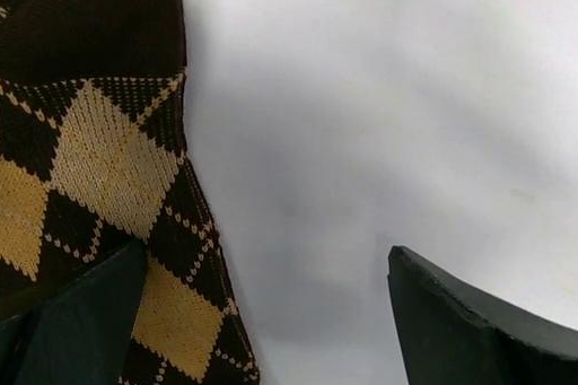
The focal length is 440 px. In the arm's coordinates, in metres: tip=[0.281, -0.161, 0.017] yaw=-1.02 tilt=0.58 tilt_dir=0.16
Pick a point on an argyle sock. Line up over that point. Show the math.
Argyle sock: at (57, 163)
Where the gripper would land: (259, 238)
Error right in the picture ~ -0.062 m
Error up in the picture ~ 0.032 m
Picture right, in the arm's axes = (cos(yaw), sin(yaw)) = (cos(-1.02), sin(-1.02)) = (0.523, -0.852)
Picture up, in the arm's axes = (-sin(yaw), cos(yaw)) = (0.852, 0.523)
Move = error right * picture right + error up * picture up = -0.062 * (0.523, -0.852) + 0.032 * (0.852, 0.523) = (-0.005, 0.070) m
Goal = tip + move = (0.281, -0.161) + (-0.005, 0.070) = (0.276, -0.091) m
Distance to move = sqrt((-0.005)**2 + 0.070**2) = 0.070 m
Already lined up (within 0.02 m)? 0.070 >= 0.02, so no
